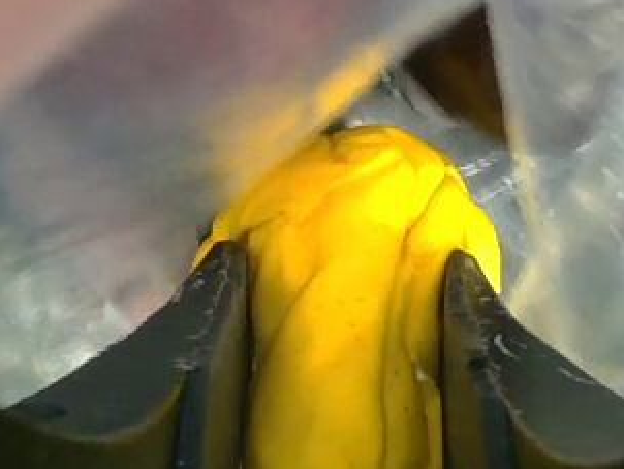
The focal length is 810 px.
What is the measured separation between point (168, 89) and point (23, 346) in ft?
0.216

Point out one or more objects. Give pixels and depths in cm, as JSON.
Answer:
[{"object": "yellow pear-like fruit", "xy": [346, 346], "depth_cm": 12.1}]

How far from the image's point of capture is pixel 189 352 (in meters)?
0.095

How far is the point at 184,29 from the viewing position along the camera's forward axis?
178 mm

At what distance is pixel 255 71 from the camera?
0.596 ft

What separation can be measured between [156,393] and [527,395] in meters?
0.037

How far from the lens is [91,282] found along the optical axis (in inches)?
7.35

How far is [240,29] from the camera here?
179 millimetres

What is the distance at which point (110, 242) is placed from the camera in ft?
0.608

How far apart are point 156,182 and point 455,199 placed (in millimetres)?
76

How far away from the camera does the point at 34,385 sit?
0.624 ft

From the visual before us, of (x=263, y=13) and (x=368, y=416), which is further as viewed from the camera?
(x=263, y=13)

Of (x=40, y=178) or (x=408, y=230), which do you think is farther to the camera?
(x=40, y=178)

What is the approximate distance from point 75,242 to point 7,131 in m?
0.028

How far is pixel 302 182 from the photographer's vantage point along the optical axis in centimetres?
13.7

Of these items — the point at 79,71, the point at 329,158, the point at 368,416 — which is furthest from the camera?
the point at 79,71

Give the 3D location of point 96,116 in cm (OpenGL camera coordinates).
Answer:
(-4.7, 2.6, -17.8)

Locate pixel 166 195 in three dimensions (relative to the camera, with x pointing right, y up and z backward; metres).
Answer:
(-0.033, 0.009, -0.186)
